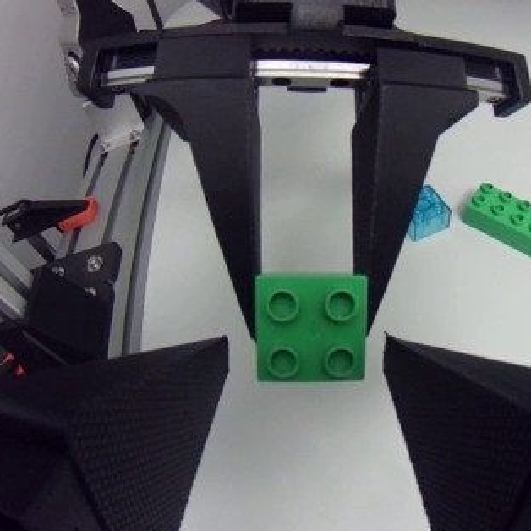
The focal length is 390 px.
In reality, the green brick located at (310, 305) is 3.0 cm wide.
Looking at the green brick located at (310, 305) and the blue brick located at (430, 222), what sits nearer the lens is the green brick.
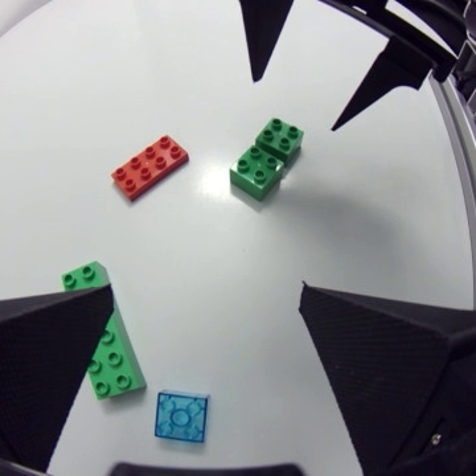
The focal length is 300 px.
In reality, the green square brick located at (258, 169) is 3.3 cm wide.
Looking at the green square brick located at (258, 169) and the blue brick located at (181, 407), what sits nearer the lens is the blue brick.
